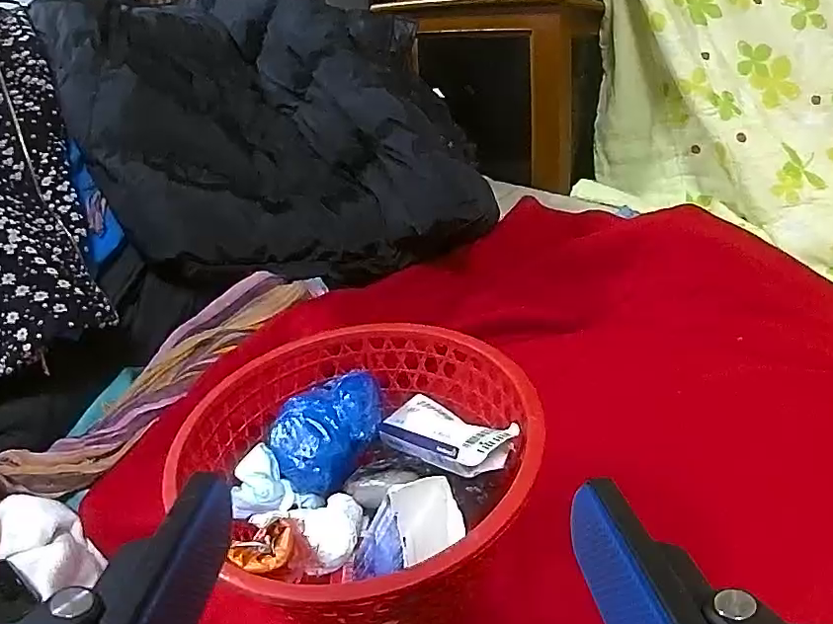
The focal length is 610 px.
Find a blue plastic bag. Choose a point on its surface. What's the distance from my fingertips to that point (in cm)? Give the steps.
Where the fingertips would meet: pixel (400, 485), depth ≈ 12.9 cm
Blue plastic bag: pixel (323, 426), depth ≈ 40.9 cm
Ahead = object depth − fingertip depth = 40.9 − 12.9 = 28.0 cm
Right of the fingertips ≈ -5.0 cm
Down from the fingertips ≈ 3.7 cm
Distance = √(ahead² + right² + down²) = √(28.0² + (-5.0)² + 3.7²) = 28.7 cm
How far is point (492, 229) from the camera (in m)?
0.913
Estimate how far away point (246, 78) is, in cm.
85.7
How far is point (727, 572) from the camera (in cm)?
37.2
